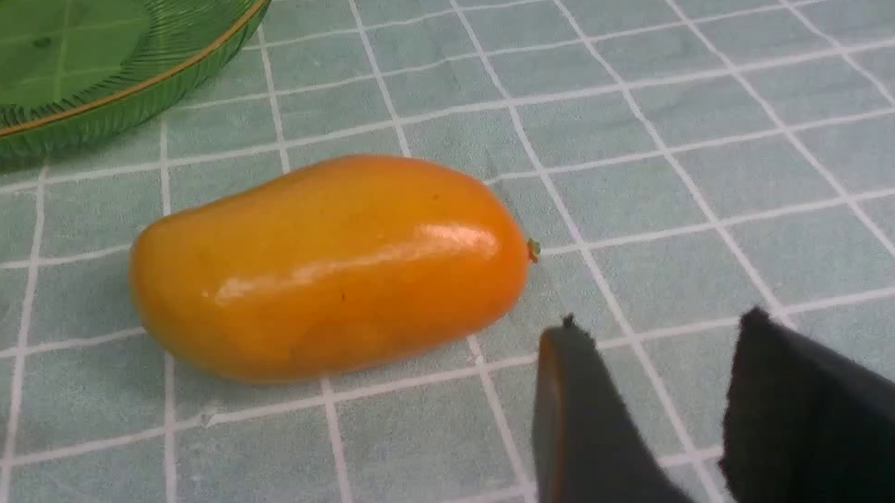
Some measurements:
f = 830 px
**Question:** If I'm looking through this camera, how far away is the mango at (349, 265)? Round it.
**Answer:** 23 cm

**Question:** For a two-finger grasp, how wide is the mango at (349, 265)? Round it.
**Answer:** 6 cm

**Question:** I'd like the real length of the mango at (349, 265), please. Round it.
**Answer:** 11 cm

